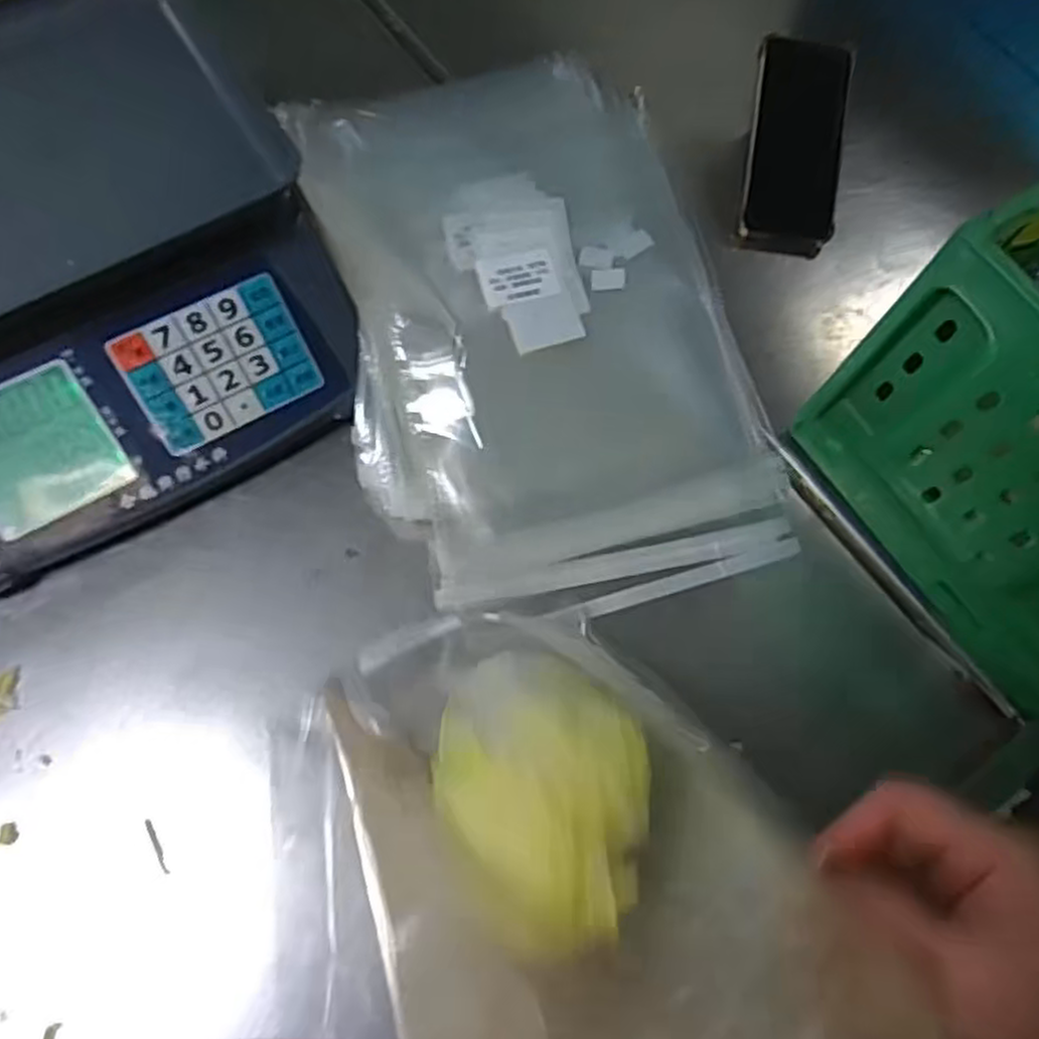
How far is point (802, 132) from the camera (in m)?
0.629
